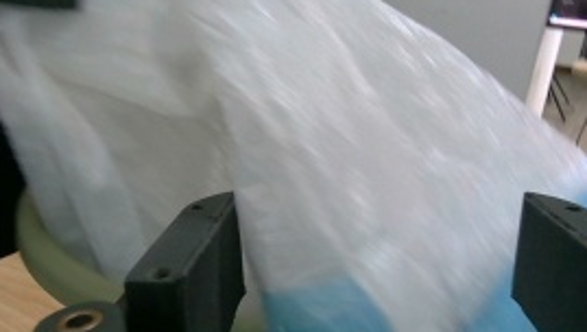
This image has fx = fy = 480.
Of the spot at x=132, y=295 and the spot at x=99, y=129, the one sitting further away is the spot at x=99, y=129.
The distance from the camera to the spot at x=542, y=90 is 195.3 centimetres.
Between the spot at x=5, y=311 and the spot at x=99, y=129, the distance is 34.5 centimetres.
In this image, the depth of the spot at x=271, y=241 is roughly 11.2 centimetres.
